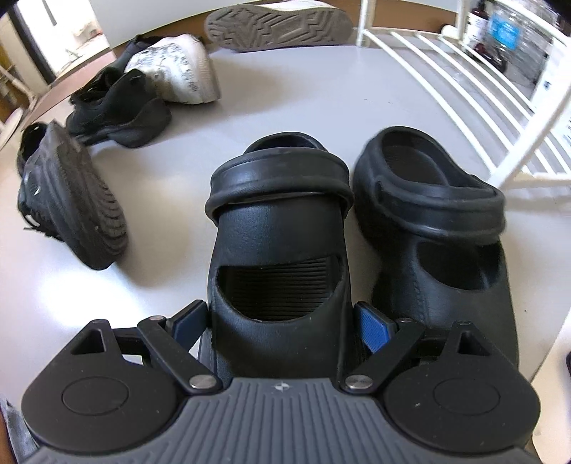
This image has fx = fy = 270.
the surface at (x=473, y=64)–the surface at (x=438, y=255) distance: 49.6 cm
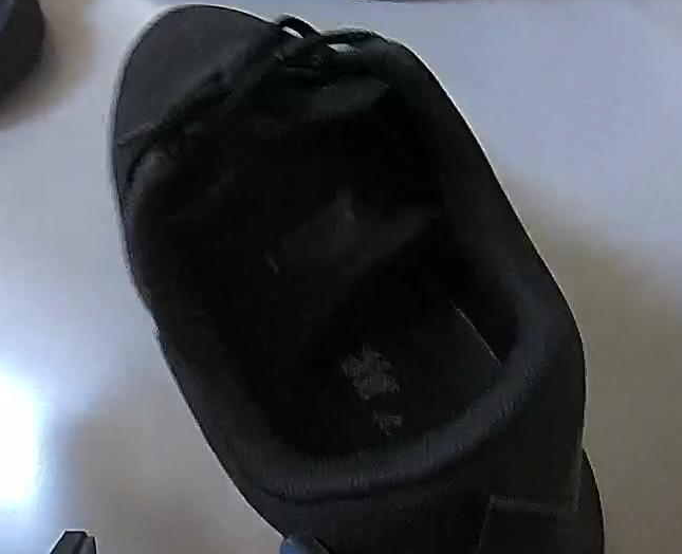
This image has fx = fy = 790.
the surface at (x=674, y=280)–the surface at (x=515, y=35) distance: 13.8 cm
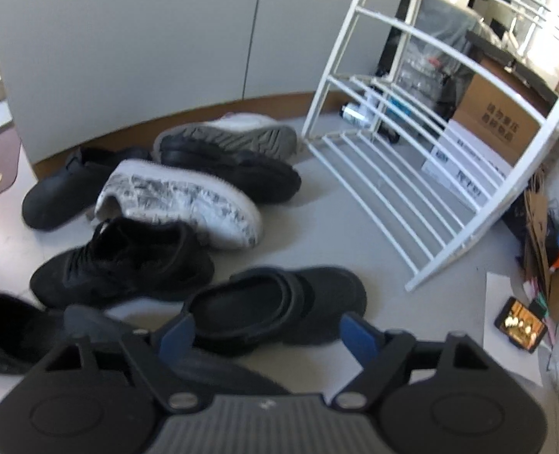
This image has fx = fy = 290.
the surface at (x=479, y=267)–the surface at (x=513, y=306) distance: 14.1 cm
